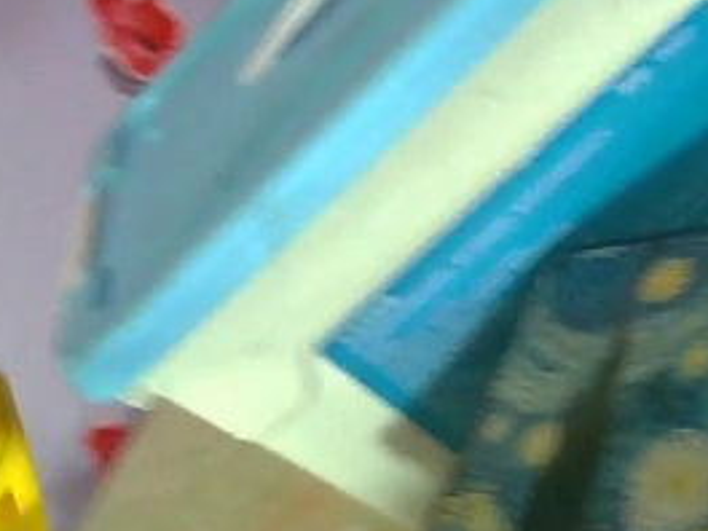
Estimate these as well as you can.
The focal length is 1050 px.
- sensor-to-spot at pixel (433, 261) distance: 38 cm
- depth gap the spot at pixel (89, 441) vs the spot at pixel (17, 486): 67 cm
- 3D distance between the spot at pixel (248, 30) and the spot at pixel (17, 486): 35 cm
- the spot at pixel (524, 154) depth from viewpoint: 36 cm
